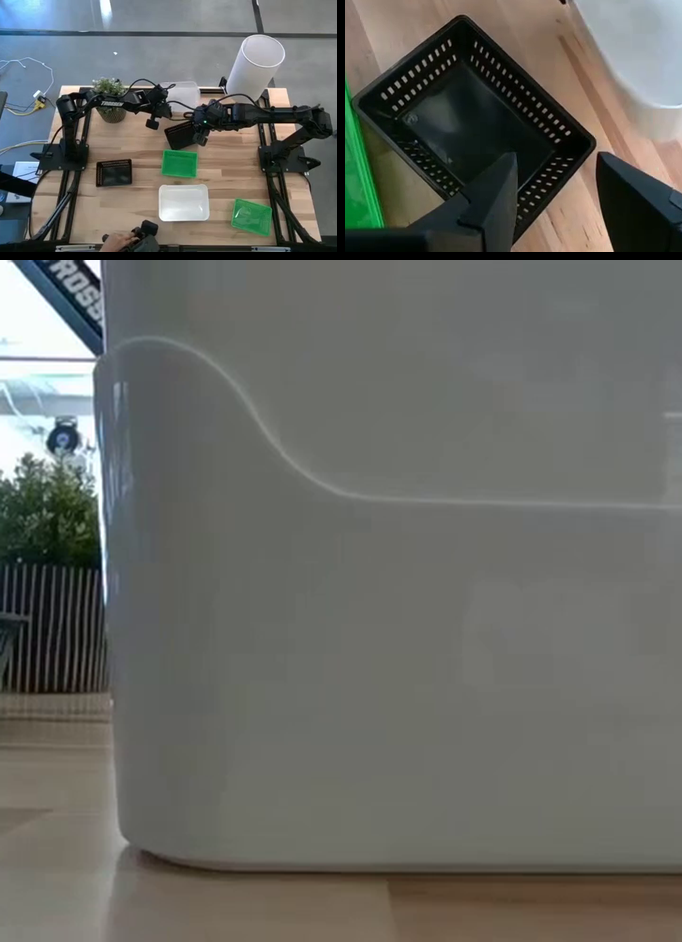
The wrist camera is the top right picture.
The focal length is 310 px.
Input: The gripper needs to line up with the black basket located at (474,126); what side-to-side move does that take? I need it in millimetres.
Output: Approximately 63 millimetres to the left.
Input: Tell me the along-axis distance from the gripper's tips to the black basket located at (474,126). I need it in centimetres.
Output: Approx. 17.1 centimetres.
